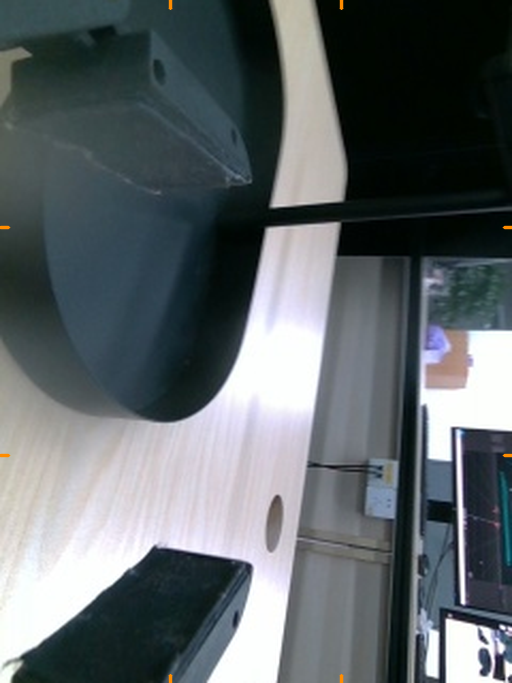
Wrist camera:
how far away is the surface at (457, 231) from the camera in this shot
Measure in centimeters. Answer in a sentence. The depth is 153.5 cm.
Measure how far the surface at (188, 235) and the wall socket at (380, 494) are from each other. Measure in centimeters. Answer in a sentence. It comes to 129.3 cm.
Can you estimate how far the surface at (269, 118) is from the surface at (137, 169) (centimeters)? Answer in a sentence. My estimate is 27.1 cm.
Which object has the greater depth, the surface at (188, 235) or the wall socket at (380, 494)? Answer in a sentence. The wall socket at (380, 494) is further.
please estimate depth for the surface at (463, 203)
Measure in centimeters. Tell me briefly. Somewhere near 24.8 cm.
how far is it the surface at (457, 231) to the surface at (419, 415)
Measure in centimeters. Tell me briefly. Close to 63.7 cm.
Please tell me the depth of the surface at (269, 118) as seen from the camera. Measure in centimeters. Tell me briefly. Depth: 33.2 cm.
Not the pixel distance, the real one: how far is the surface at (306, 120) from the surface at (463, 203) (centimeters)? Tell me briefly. Approximately 34.2 cm.
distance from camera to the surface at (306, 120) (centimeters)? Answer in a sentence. The depth is 53.1 cm.
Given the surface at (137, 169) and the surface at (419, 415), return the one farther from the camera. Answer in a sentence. The surface at (419, 415) is further.
